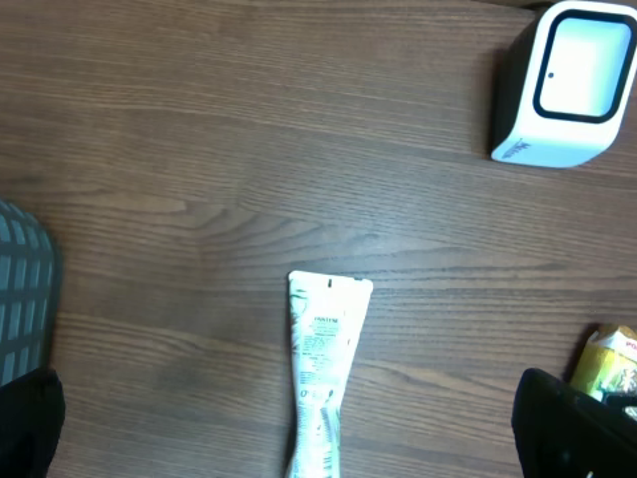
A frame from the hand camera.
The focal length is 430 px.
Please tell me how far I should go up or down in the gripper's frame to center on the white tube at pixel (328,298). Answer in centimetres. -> down: 14.8
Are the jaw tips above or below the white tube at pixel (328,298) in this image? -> below
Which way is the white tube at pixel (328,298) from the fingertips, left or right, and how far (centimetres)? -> right: 4.2
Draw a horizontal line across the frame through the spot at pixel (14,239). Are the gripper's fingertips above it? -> no
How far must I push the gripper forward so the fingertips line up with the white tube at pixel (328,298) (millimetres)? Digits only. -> 260
